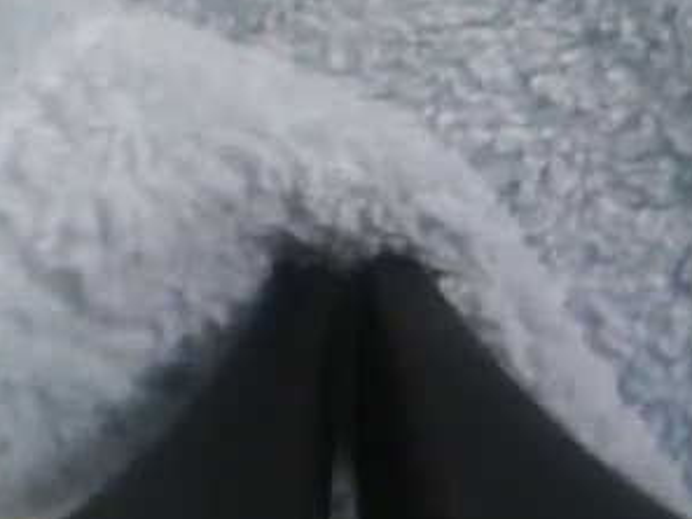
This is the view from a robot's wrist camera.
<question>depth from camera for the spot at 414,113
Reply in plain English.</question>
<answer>The estimated depth of the spot at 414,113 from the camera is 12.2 cm.</answer>
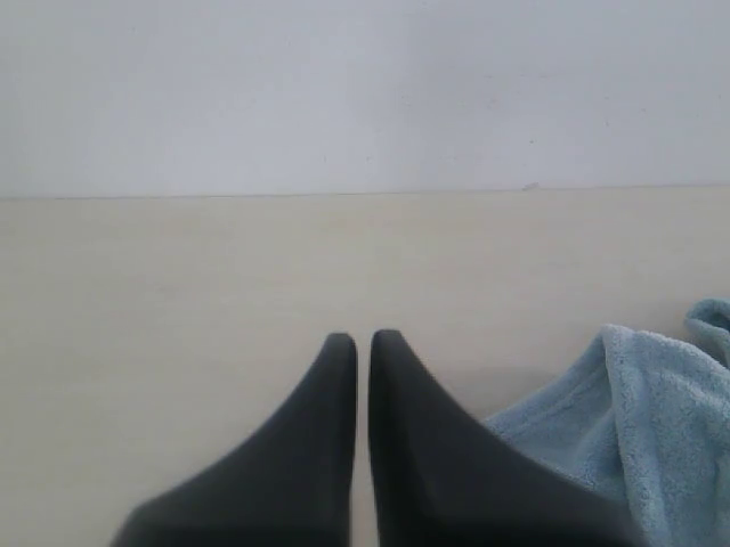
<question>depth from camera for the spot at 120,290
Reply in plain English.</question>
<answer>The estimated depth of the spot at 120,290 from the camera is 49.9 cm.</answer>
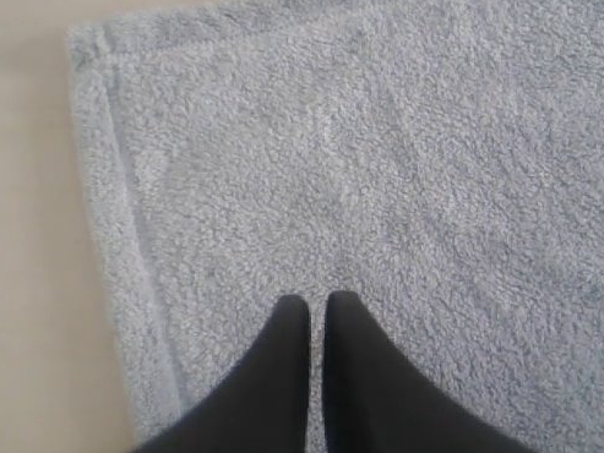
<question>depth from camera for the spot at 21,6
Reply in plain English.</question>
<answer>The estimated depth of the spot at 21,6 from the camera is 27.3 cm.</answer>
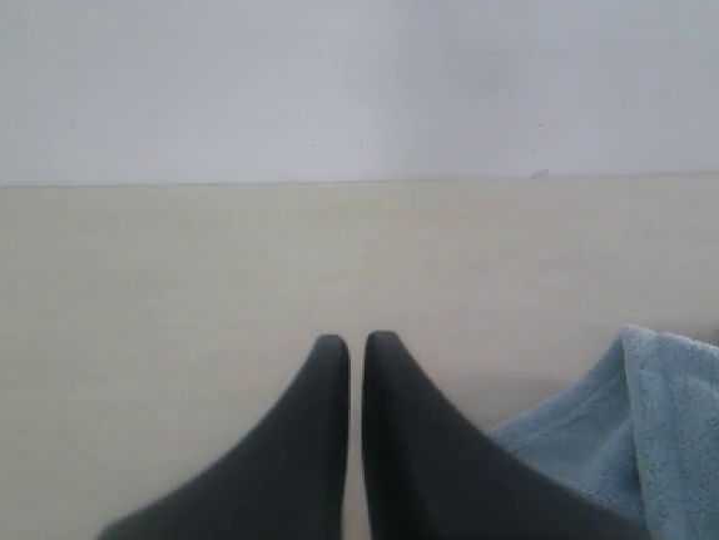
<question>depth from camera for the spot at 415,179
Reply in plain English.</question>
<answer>The estimated depth of the spot at 415,179 from the camera is 71.7 cm.</answer>
